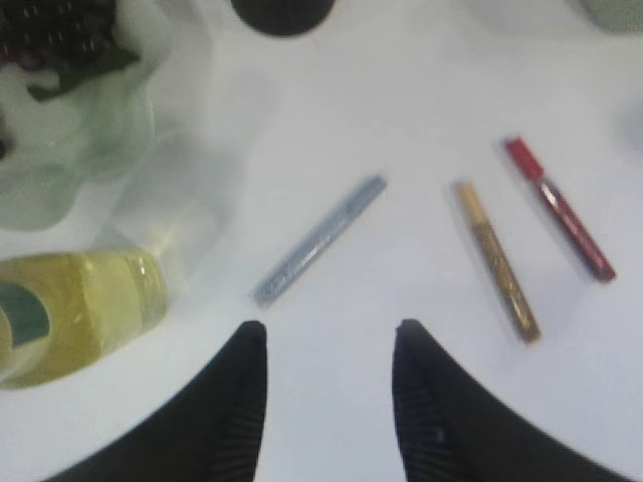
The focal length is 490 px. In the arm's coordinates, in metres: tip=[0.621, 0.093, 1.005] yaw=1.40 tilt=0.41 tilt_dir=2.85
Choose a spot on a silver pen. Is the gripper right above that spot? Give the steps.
Silver pen: pixel (319, 240)
Going straight down, the gripper lands at: (309, 279)
Offset right in the image ≈ 0.007 m
Offset up in the image ≈ 0.029 m
Image right, in the arm's axes = (cos(yaw), sin(yaw)) = (cos(1.40), sin(1.40)) = (0.170, 0.985)
Image up, in the arm's axes = (-sin(yaw), cos(yaw)) = (-0.985, 0.170)
Move = offset right * image right + offset up * image up = 0.007 * (0.170, 0.985) + 0.029 * (-0.985, 0.170) = (-0.027, 0.012) m
Target = tip + move = (0.621, 0.093) + (-0.027, 0.012) = (0.594, 0.105) m
Distance to move = sqrt((-0.027)^2 + 0.012^2) = 0.030 m
Lined up (within 0.02 m)? 0.030 >= 0.02, so no
